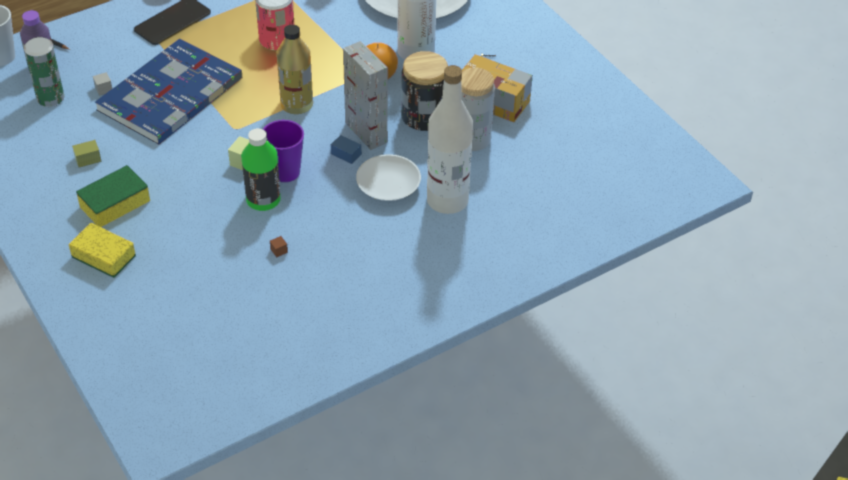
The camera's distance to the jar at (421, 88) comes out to 2.54 m.
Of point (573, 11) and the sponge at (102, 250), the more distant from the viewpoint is point (573, 11).
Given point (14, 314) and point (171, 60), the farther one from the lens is point (14, 314).
